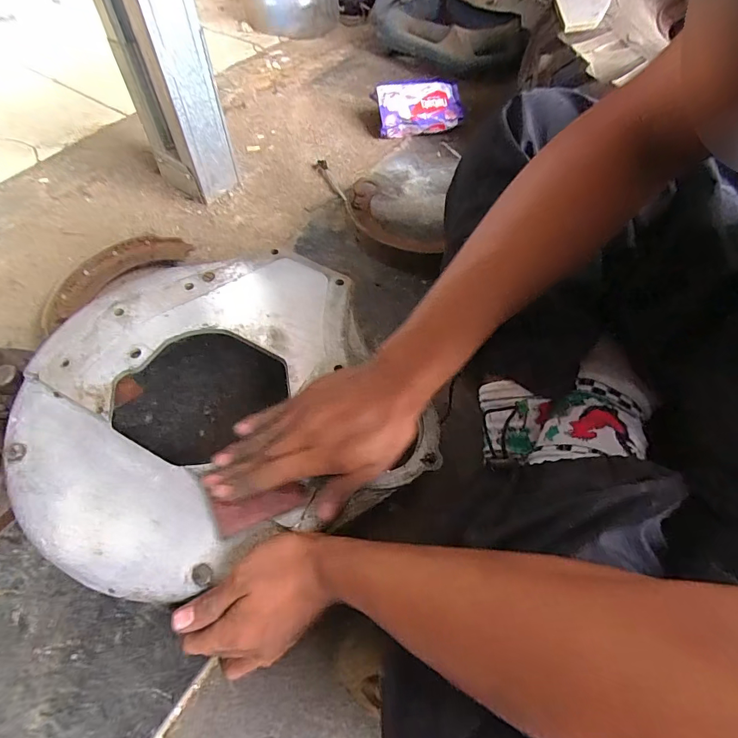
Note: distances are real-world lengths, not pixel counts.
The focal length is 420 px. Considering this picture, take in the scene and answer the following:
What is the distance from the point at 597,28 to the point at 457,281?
20.65 inches

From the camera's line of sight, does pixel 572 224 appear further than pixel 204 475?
No

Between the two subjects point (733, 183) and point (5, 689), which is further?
point (733, 183)

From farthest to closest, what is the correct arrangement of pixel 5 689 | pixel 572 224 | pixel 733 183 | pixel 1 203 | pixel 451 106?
pixel 451 106
pixel 1 203
pixel 733 183
pixel 5 689
pixel 572 224

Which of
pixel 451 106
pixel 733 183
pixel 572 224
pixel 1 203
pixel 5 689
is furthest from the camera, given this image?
pixel 451 106

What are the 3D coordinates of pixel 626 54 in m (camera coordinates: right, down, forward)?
(0.325, -0.399, 0.530)

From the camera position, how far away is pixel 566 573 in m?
0.211

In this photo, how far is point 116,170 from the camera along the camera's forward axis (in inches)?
28.11

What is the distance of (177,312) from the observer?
445 millimetres

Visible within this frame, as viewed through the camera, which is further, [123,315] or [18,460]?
[123,315]

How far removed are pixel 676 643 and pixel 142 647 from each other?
15.91 inches

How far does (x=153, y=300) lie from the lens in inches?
17.64

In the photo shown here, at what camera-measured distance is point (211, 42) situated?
98.9 centimetres

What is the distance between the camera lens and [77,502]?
13.73 inches

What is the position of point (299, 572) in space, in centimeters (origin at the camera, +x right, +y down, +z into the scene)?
(-5.1, 15.0, 31.4)

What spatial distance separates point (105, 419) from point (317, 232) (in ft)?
1.361

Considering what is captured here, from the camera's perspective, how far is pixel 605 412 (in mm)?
378

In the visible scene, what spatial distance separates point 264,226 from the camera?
659 millimetres

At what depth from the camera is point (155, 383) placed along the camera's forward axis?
0.508 meters

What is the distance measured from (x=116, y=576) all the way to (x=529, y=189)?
0.430m

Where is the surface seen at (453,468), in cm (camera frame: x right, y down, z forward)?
(9.9, 11.7, 50.5)

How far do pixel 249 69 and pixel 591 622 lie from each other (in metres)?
1.161

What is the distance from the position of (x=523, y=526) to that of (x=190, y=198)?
2.168ft
